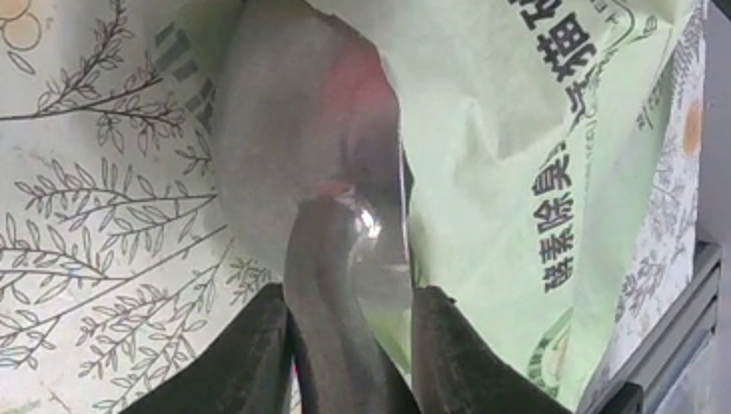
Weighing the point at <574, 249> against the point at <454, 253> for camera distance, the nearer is the point at <454, 253>.
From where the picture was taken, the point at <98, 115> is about 19.4 centimetres away.
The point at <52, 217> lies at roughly 18.8 centimetres from the camera.
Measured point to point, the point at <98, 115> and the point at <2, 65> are 2.6 centimetres apart.
